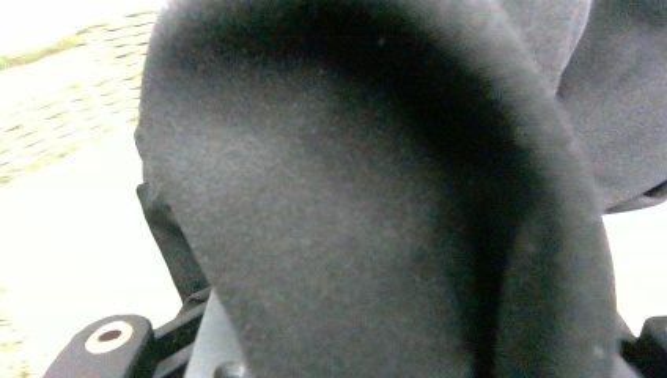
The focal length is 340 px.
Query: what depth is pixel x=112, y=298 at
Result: approx. 274mm
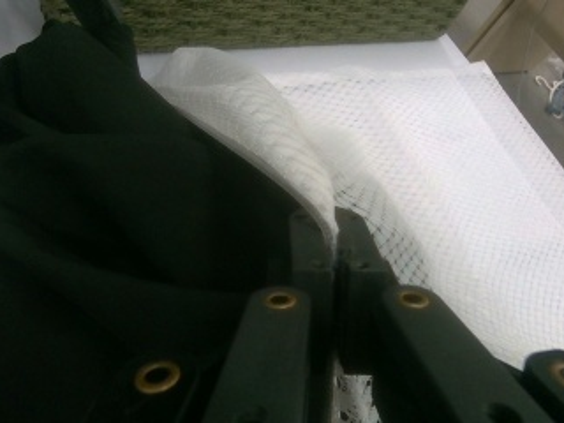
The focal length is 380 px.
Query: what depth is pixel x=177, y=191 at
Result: approx. 135mm
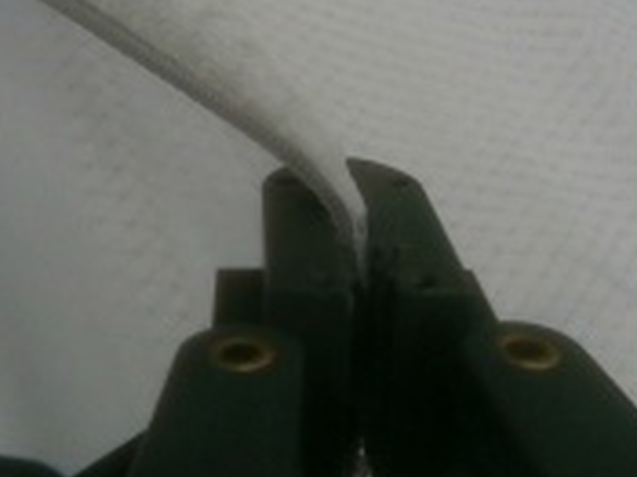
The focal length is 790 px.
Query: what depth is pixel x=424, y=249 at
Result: approx. 88mm
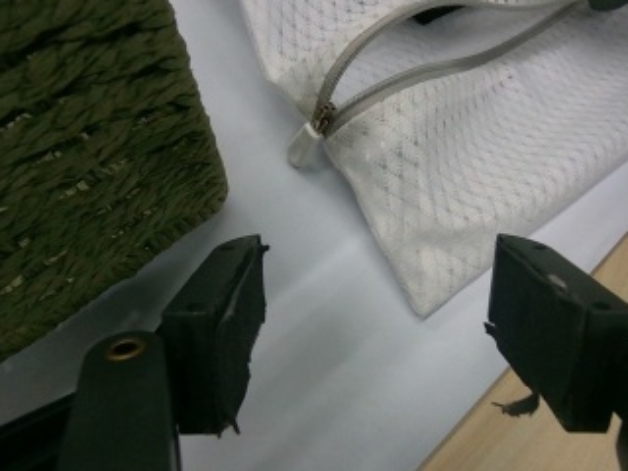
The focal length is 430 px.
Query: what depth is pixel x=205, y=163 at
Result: approx. 139mm
